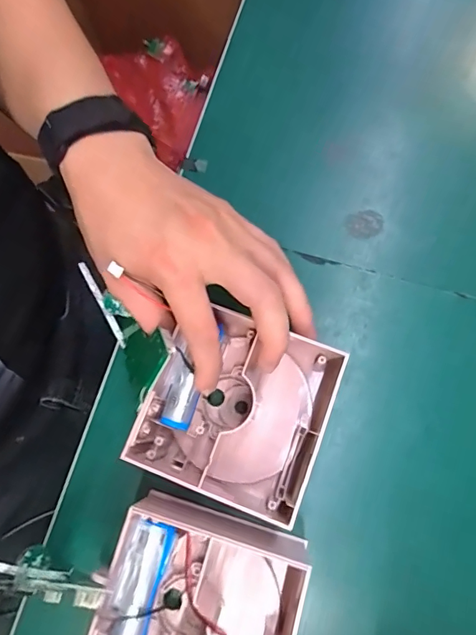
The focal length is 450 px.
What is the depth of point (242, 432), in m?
0.25
